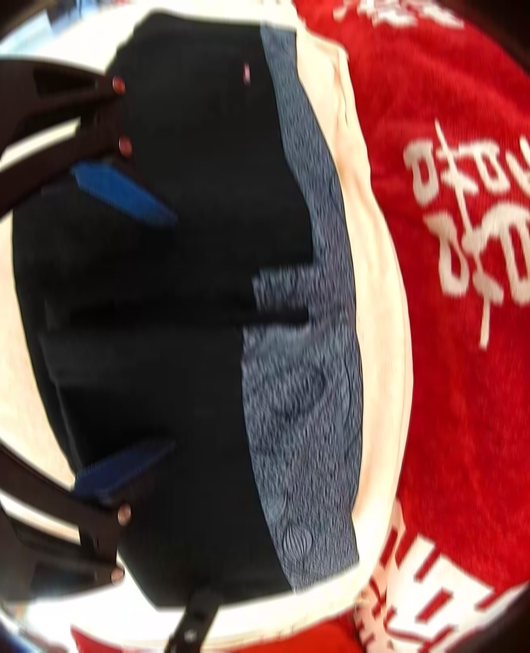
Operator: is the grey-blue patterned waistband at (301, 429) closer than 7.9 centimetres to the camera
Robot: nope
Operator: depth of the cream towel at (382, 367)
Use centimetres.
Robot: 16.6 centimetres
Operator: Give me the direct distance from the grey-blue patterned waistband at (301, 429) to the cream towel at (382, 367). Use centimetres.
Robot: 9.4 centimetres
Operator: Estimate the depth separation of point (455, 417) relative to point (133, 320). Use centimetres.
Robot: 3.0 centimetres
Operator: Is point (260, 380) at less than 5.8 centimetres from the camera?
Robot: nope
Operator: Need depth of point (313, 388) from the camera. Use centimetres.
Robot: 11.2 centimetres
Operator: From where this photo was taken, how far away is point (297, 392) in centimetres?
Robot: 10.9 centimetres
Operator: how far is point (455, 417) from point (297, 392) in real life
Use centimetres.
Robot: 12.7 centimetres
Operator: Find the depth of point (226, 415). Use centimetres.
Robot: 10.6 centimetres
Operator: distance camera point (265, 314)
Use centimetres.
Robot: 11.2 centimetres
